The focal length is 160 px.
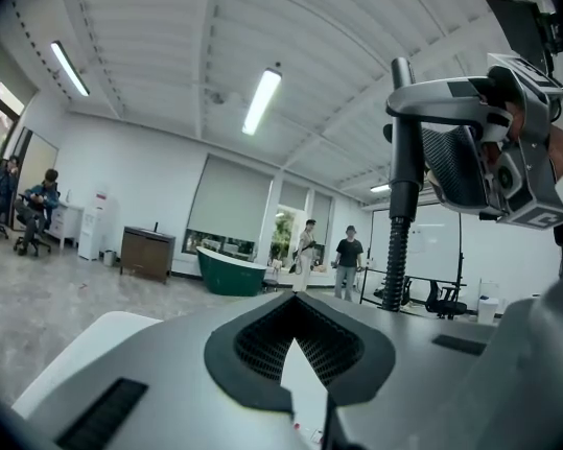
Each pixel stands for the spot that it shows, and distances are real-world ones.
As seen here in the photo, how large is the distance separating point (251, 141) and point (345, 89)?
6.395 ft

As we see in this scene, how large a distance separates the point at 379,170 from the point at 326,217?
70.36 inches

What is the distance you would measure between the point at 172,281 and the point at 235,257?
1266mm

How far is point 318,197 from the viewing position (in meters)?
3.944

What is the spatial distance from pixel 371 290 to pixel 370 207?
7.882ft

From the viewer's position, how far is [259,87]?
1270mm

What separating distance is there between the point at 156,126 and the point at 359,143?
146.33 inches

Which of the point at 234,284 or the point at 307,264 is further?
the point at 307,264

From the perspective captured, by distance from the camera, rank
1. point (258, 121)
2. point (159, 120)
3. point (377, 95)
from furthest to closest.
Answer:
1. point (159, 120)
2. point (258, 121)
3. point (377, 95)

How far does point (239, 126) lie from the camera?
2410 mm

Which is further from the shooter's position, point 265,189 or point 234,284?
point 265,189

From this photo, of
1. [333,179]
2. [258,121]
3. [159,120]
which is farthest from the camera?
[333,179]

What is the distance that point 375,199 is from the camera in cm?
433.9

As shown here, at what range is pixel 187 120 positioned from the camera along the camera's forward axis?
231.9 centimetres

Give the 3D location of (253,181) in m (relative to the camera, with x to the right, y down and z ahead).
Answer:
(-0.615, -0.944, 3.301)

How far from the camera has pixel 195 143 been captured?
274.2 centimetres

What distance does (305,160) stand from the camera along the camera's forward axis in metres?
3.154

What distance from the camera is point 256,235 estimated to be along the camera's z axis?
10.977 ft

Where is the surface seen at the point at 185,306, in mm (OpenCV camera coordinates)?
(-1172, 998, 1669)

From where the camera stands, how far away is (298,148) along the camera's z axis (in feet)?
8.948

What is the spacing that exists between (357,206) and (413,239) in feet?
10.470

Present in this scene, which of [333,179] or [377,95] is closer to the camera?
[377,95]

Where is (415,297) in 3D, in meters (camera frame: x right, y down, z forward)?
(3.151, 1.788, 2.874)
